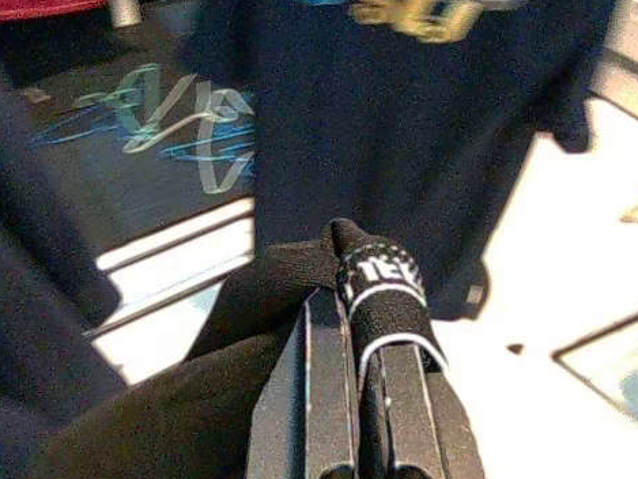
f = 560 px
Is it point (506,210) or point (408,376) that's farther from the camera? point (506,210)
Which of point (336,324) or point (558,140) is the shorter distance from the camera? point (336,324)
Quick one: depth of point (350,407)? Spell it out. three inches
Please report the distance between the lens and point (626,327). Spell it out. thirty-six inches
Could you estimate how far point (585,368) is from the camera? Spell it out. forty-one inches
